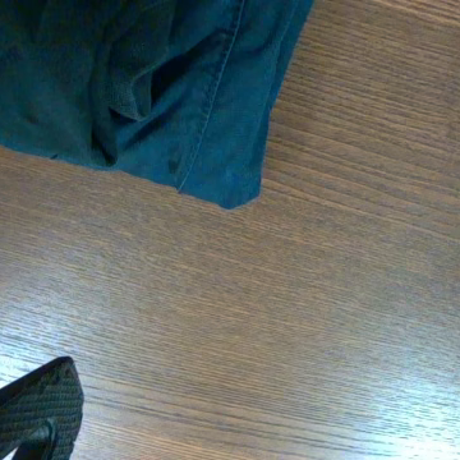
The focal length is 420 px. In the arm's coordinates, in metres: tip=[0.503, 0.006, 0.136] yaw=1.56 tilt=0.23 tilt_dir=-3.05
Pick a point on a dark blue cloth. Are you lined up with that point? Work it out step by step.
Dark blue cloth: pixel (125, 84)
Going straight down, the gripper lands at: (290, 234)
Error right in the image ≈ -0.061 m
Error up in the image ≈ 0.072 m
Image right, in the arm's axes = (cos(yaw), sin(yaw)) = (cos(1.56), sin(1.56)) = (0.011, 1.000)
Image up, in the arm's axes = (-sin(yaw), cos(yaw)) = (-1.000, 0.011)
Move = error right × image right + error up × image up = -0.061 × (0.011, 1.000) + 0.072 × (-1.000, 0.011) = (-0.073, -0.060) m
New position = tip + move = (0.503, 0.006) + (-0.073, -0.060) = (0.430, -0.054) m
Distance to move = √((-0.073)² + (-0.060)²) = 0.094 m
Lined up (within 0.02 m)? 0.094 ≥ 0.02, so no
